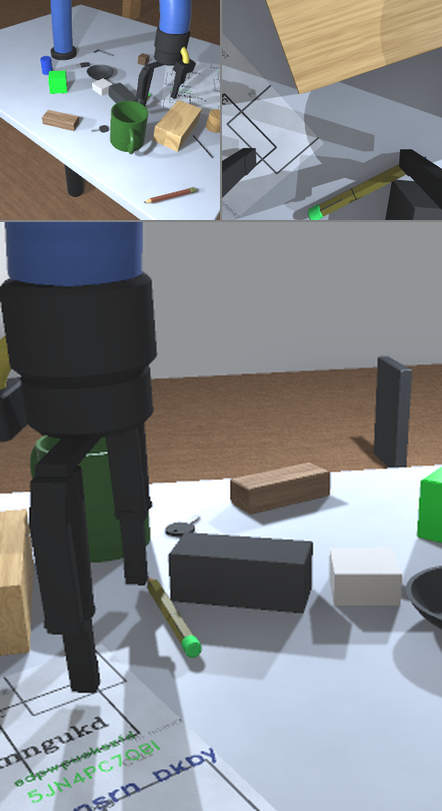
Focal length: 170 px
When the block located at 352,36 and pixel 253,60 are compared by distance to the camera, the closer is the block located at 352,36.
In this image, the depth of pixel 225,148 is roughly 128mm.
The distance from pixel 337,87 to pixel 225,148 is 97mm.
